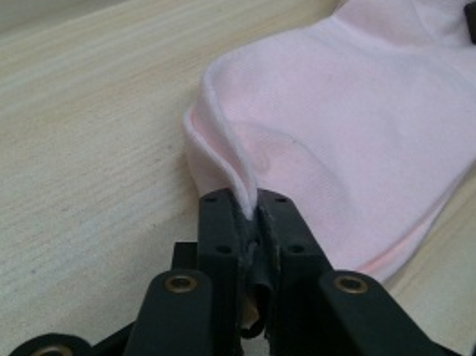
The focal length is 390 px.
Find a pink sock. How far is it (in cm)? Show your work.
Pixel: (348, 114)
Endpoints: (287, 33), (451, 191)
Span in the image = sqrt((451 - 287)**2 + (191 - 33)**2) = 228 px
True span ~ 7.9 cm
Depth = focal length * true span / span in the image = 390 * 7.9 / 228 = 13.5 cm
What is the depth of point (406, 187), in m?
0.12
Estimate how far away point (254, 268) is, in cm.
8.1
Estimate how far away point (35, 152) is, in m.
0.12
